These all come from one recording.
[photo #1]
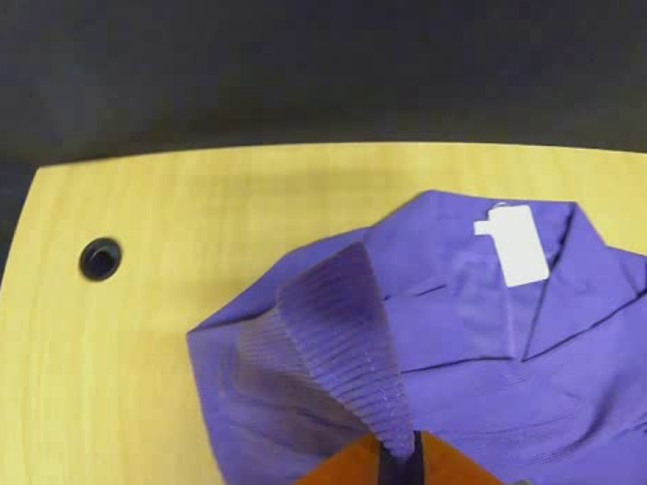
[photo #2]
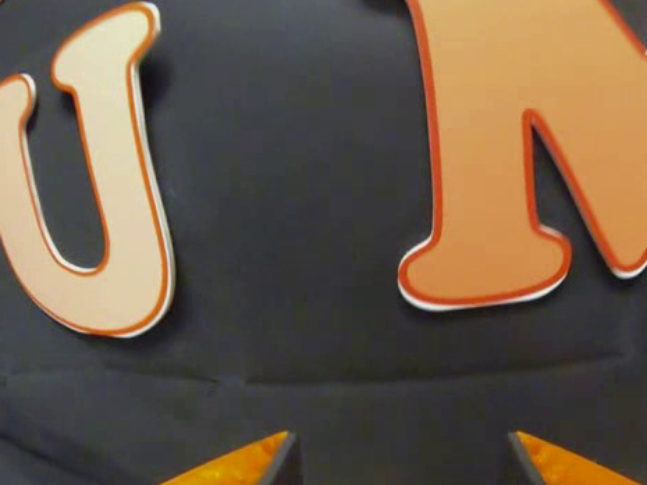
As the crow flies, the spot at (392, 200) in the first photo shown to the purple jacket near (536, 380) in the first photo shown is 26.2 cm.
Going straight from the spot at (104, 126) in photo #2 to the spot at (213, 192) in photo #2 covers 12.4 cm.
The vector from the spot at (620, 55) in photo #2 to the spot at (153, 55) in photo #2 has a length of 34.5 cm.
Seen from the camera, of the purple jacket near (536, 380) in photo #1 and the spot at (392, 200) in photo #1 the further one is the spot at (392, 200) in photo #1.
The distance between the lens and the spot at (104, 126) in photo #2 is 33.5 cm.
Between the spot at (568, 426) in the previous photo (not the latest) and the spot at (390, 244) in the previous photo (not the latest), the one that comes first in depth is the spot at (568, 426) in the previous photo (not the latest).
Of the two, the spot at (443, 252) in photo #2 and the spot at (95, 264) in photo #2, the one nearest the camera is the spot at (443, 252) in photo #2.
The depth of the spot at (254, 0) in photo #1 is 26.5 cm.
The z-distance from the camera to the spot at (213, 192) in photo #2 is 33.2 cm.
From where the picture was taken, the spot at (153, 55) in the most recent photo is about 31.1 cm away.
